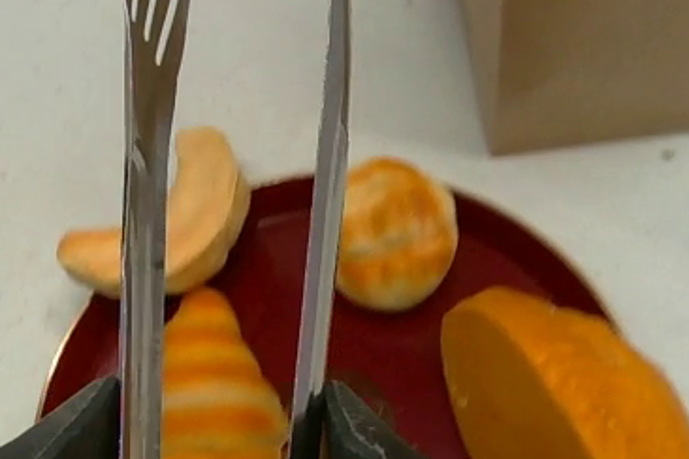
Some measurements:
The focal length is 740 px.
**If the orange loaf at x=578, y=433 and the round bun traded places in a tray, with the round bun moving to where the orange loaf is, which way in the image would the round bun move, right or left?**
right

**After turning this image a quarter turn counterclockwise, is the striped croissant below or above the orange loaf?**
below

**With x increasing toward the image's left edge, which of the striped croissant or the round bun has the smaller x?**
the round bun

